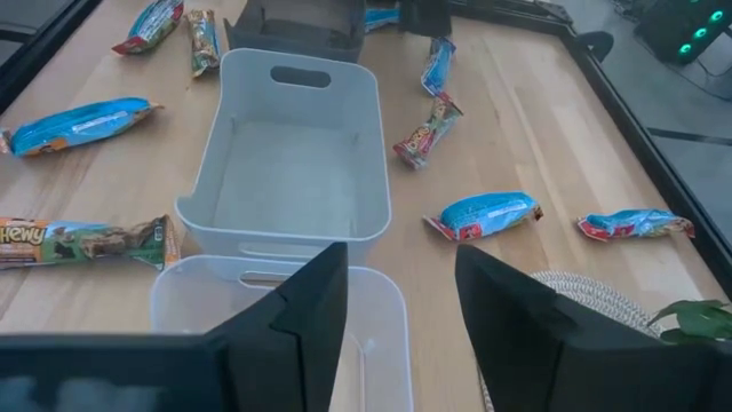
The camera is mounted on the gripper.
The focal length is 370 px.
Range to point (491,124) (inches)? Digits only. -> 18.6
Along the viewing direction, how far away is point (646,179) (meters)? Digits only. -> 0.469
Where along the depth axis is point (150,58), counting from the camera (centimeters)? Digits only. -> 42.1
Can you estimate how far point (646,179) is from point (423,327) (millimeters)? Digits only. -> 382
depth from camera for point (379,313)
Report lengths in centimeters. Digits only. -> 24.9
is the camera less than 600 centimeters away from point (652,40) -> yes
